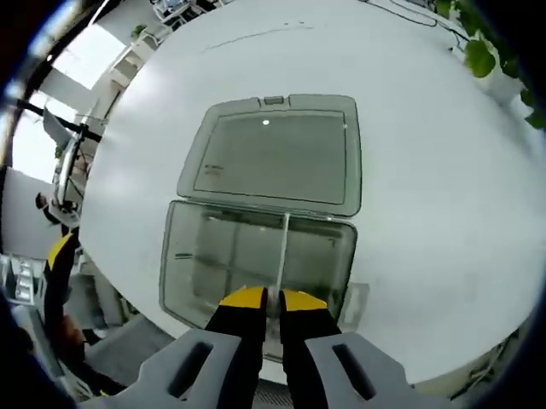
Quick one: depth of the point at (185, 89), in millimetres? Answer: around 259 millimetres
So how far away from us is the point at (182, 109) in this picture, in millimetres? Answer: around 244 millimetres
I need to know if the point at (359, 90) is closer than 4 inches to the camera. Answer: nope
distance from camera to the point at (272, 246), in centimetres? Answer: around 16.4 centimetres
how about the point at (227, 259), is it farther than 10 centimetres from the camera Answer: yep
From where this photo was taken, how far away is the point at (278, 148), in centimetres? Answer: around 15.3 centimetres
